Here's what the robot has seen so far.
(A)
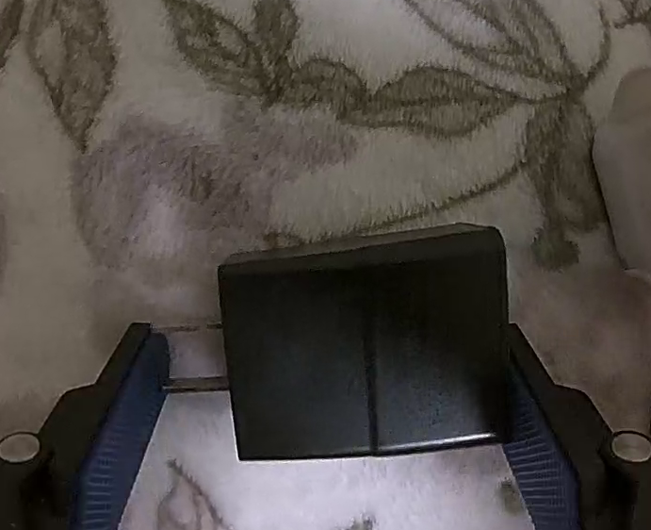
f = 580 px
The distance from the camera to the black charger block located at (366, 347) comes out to 102 mm.
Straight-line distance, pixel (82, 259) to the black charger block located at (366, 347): 64 mm.
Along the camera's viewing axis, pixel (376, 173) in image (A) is 125 mm out.
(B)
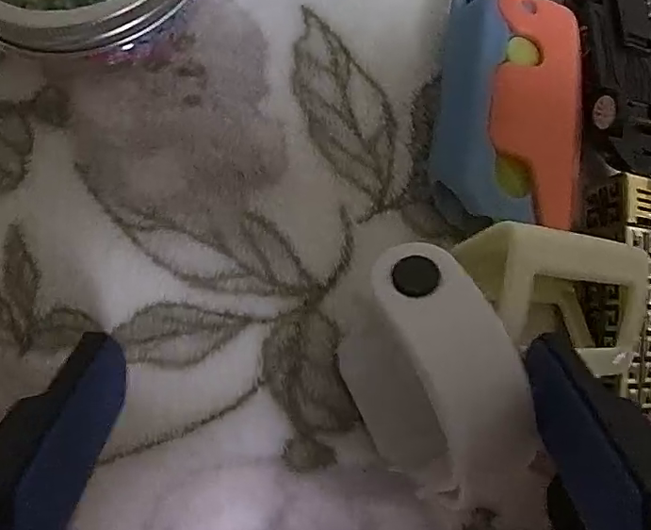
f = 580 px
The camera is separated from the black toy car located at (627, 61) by 149 mm.
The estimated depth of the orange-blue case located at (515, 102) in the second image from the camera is 141 mm.
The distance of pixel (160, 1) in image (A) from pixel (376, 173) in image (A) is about 62 mm.
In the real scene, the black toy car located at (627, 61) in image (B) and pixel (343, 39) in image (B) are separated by 86 mm, point to point.
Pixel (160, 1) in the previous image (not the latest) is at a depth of 116 mm.
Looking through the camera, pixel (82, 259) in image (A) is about 119 mm away.
